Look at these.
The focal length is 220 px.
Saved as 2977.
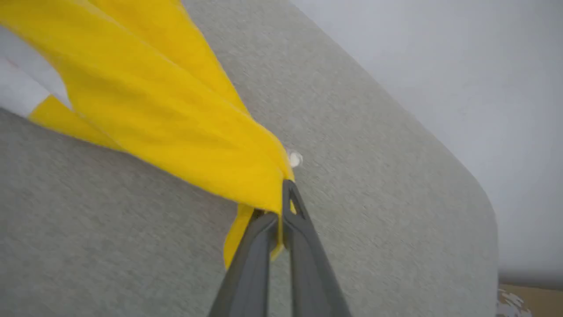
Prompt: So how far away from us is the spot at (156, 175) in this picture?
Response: 0.134 metres

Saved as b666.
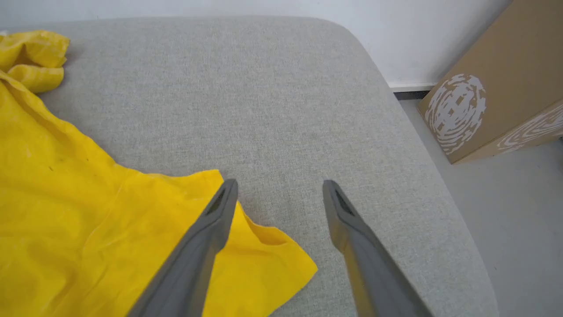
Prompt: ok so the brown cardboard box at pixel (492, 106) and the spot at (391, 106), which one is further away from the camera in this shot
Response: the brown cardboard box at pixel (492, 106)

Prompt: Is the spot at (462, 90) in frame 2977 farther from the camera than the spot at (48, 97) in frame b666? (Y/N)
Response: Y

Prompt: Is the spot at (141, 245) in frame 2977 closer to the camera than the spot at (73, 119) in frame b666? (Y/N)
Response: Y

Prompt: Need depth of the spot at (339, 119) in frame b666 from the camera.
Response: 0.235 metres

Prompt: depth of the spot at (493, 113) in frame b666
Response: 0.523 metres

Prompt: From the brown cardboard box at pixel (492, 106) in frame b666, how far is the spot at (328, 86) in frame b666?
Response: 0.542 metres

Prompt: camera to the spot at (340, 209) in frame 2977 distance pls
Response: 0.186 metres

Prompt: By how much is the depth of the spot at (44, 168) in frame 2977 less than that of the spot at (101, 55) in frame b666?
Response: 0.127 metres

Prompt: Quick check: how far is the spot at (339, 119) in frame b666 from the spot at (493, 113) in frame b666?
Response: 0.556 metres

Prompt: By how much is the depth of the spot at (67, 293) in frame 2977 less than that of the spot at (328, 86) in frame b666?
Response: 0.158 metres

